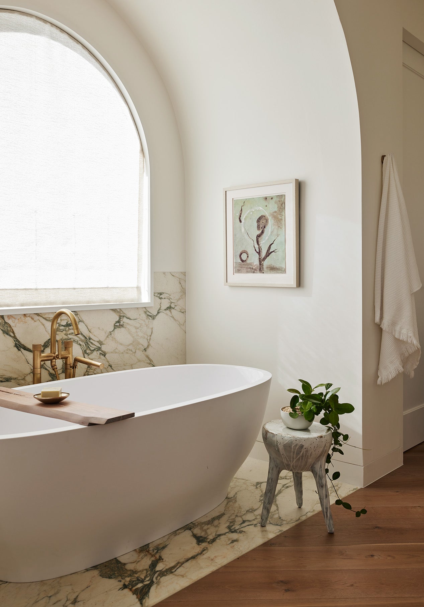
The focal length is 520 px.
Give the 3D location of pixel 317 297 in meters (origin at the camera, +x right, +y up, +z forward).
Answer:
(0.60, 0.03, 2.93)

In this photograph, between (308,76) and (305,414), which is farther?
(308,76)

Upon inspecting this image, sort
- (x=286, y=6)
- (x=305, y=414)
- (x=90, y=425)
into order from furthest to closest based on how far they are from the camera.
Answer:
(x=286, y=6) > (x=305, y=414) > (x=90, y=425)

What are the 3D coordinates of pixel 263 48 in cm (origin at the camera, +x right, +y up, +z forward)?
(29, 143, 290)

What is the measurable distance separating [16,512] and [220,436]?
88cm

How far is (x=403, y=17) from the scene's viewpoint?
3.03 meters

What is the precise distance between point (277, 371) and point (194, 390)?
1.70 feet

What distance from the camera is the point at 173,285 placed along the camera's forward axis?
356cm

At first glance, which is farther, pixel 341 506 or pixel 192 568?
pixel 341 506

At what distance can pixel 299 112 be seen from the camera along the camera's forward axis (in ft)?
9.59

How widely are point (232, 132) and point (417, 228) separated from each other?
1379 millimetres

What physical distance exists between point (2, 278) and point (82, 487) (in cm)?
134

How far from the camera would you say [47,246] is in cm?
288

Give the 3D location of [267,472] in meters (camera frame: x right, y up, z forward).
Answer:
(0.31, -0.96, 2.92)

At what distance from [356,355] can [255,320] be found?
0.73 metres

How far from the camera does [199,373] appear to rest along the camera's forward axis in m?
3.07

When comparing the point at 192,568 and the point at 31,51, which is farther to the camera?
the point at 31,51

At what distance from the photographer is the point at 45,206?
285 cm

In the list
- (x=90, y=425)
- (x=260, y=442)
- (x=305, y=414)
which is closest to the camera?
(x=90, y=425)

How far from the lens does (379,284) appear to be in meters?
2.79

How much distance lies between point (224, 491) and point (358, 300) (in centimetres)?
120

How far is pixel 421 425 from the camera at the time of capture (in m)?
3.52

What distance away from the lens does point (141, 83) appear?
330cm
